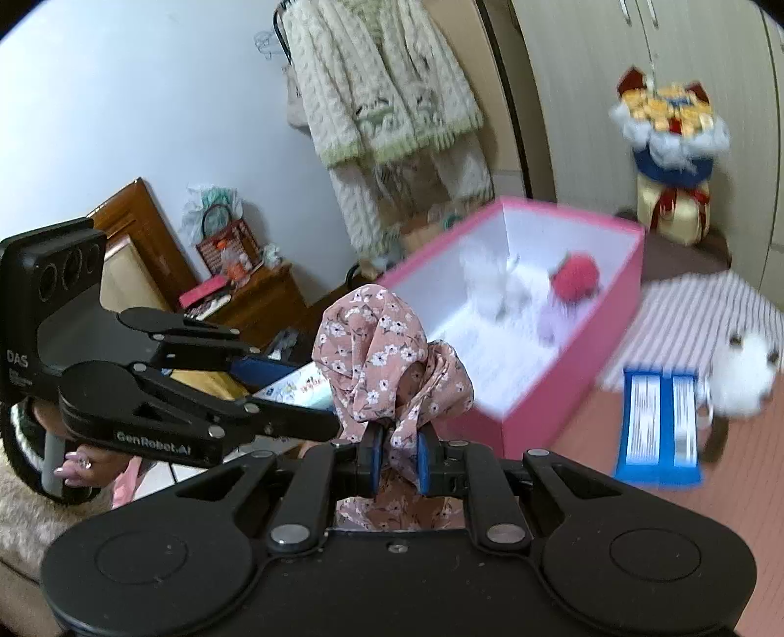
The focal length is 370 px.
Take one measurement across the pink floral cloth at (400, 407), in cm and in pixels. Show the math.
Physical span ≈ 5.0 cm
Opposite edges: (339, 417), (473, 396)
Span in the image = √((473 − 339)² + (417 − 396)²) = 136 px
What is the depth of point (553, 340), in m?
0.382
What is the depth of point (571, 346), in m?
0.246
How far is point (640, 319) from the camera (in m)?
0.369
